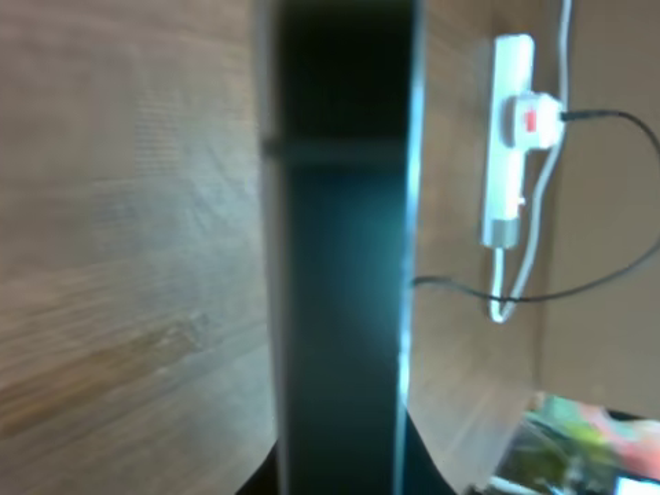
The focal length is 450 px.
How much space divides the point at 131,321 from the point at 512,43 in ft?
1.307

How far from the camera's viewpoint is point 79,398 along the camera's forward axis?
0.143 m

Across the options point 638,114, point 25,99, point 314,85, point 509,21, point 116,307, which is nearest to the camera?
point 314,85

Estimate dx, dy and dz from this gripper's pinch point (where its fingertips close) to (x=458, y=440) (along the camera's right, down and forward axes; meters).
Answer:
(0.132, 0.171, 0.368)

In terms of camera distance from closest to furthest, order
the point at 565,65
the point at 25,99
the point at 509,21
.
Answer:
1. the point at 25,99
2. the point at 509,21
3. the point at 565,65

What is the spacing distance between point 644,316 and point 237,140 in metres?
0.810

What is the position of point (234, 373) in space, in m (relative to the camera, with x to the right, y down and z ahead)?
(-0.041, 0.054, 0.195)

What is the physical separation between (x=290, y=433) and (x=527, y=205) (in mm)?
592

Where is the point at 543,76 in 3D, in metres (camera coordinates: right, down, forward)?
(0.285, -0.229, 0.576)

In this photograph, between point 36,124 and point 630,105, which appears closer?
point 36,124

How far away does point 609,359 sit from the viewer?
77.3cm

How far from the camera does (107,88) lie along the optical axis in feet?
0.455

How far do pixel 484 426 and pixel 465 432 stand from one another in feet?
0.292

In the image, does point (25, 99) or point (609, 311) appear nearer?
point (25, 99)

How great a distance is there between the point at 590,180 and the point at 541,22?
1.060 ft

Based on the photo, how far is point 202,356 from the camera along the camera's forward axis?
0.180m

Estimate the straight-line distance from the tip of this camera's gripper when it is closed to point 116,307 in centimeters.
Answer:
9.3

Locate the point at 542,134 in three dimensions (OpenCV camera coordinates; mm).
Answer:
(190, -101, 386)

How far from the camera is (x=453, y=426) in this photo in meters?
0.445

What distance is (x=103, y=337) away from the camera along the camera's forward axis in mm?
147

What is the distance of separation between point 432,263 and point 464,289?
87 millimetres

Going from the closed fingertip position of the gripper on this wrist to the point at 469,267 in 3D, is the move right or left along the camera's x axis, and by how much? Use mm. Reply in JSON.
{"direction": "right", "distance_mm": 131}

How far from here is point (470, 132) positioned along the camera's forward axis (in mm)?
386

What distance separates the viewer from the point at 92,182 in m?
0.139

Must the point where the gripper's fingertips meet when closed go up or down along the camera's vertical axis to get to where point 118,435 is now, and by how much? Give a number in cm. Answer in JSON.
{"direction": "down", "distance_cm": 3.0}

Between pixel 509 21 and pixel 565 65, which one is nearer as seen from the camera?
pixel 509 21

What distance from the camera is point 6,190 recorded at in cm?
12.1
